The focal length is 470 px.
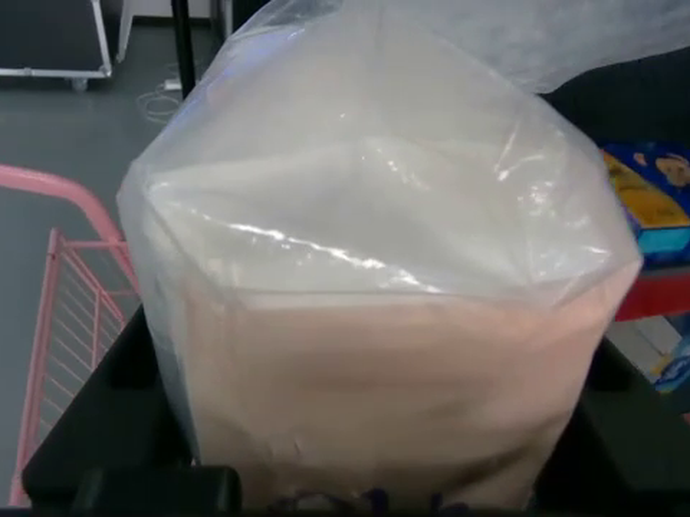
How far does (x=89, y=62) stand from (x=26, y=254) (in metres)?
1.06

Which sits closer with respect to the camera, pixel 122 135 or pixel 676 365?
pixel 676 365

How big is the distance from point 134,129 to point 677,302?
85.06 inches

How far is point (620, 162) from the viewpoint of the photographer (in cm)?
48.8

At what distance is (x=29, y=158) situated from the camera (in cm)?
183.2

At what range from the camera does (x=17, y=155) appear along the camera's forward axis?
184.3 centimetres

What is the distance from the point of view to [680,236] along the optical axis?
442mm

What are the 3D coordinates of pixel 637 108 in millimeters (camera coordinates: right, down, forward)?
(418, -215, 712)

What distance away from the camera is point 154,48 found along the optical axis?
8.600ft

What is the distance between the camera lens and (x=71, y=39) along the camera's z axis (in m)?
2.00

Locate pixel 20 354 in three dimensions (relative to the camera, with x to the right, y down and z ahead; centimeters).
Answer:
(-91.6, 27.0, 127.7)

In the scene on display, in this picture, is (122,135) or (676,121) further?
(122,135)

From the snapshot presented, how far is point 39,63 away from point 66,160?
530mm

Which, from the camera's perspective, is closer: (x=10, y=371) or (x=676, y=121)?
(x=676, y=121)

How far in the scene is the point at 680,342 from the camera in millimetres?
753

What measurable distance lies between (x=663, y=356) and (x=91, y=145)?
209.1cm

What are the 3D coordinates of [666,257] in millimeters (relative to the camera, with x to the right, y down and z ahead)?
(296, 0, 457)

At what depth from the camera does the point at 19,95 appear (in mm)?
2106

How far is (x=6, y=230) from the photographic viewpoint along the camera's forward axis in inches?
60.73

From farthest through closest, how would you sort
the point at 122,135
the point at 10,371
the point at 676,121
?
1. the point at 122,135
2. the point at 10,371
3. the point at 676,121

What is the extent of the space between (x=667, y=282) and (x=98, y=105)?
7.798ft

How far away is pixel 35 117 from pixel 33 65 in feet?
0.75

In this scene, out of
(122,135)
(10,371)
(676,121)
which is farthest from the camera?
(122,135)
